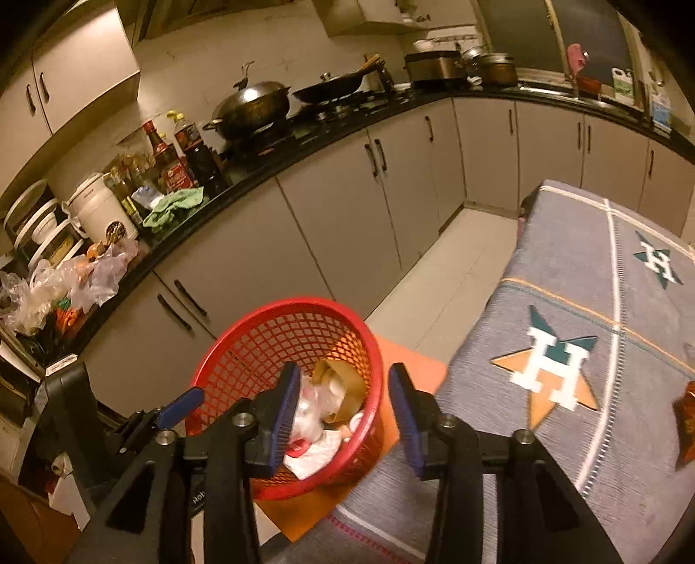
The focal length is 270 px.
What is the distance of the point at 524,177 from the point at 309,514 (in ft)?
5.358

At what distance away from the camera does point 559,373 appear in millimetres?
150

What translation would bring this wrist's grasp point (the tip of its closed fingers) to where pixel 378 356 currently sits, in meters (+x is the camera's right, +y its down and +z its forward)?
(0.027, 0.009, 0.080)

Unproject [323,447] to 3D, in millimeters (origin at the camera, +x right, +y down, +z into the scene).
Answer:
(-20, 153, 246)

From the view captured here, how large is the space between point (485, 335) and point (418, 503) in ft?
0.456

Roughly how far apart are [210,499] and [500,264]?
1401 mm

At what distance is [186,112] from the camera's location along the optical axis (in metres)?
0.745

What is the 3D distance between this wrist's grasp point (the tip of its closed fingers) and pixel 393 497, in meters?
0.097

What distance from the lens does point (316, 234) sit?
817mm

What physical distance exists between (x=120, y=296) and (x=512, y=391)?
702 millimetres

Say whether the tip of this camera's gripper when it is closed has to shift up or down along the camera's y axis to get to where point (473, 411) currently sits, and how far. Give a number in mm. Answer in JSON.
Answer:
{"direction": "down", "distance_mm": 41}

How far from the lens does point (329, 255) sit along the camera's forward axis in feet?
2.921

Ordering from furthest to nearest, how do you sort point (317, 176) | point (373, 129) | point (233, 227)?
point (373, 129) > point (317, 176) > point (233, 227)

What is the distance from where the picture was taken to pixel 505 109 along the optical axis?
34.78 inches

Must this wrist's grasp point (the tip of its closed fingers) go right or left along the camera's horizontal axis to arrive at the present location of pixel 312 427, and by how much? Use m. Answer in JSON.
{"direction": "left", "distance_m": 0.032}

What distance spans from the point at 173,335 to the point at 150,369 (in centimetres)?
12.5

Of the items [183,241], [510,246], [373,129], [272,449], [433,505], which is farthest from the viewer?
[510,246]

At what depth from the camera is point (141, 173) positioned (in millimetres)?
616

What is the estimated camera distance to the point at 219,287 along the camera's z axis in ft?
2.130

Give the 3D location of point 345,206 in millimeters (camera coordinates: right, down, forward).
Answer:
(8, -314, 855)

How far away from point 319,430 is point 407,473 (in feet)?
0.428

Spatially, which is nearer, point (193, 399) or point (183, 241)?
point (193, 399)

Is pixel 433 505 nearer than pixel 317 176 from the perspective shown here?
Yes

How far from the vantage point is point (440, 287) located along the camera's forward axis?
1.191 metres

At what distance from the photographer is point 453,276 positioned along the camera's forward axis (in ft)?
3.967

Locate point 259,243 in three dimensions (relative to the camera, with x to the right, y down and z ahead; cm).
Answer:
(-22.7, -15.4, 68.8)

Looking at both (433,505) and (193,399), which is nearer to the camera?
(433,505)
